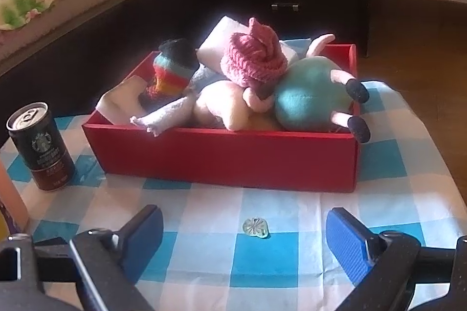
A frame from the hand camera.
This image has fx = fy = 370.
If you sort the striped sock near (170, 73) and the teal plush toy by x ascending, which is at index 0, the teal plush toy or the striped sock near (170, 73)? the striped sock
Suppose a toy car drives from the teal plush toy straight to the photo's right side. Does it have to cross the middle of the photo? no
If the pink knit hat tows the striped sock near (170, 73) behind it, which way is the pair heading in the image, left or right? right
